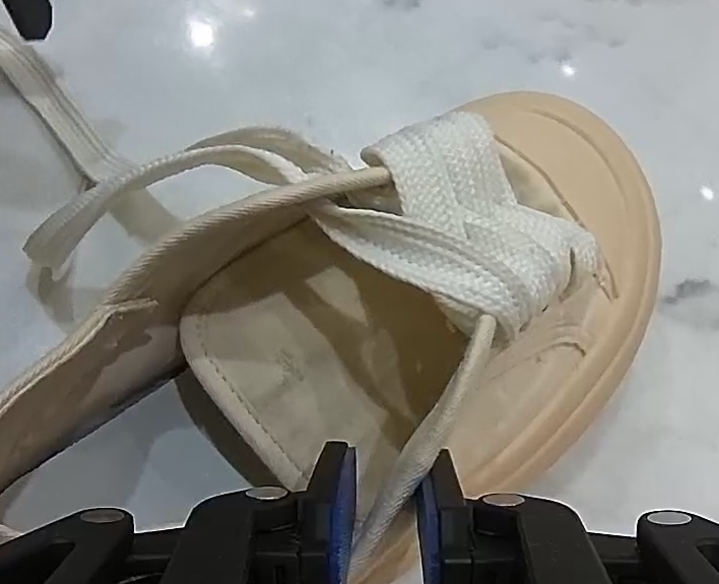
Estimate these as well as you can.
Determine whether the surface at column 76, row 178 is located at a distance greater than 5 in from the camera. yes
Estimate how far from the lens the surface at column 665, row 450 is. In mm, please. It's 255 mm away.
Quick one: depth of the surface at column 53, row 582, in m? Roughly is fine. 0.08 m, roughly.
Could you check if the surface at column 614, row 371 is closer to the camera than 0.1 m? no
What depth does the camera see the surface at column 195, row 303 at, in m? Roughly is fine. Close to 0.18 m.
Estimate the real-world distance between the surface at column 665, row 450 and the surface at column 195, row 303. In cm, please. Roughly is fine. The distance is about 18 cm.
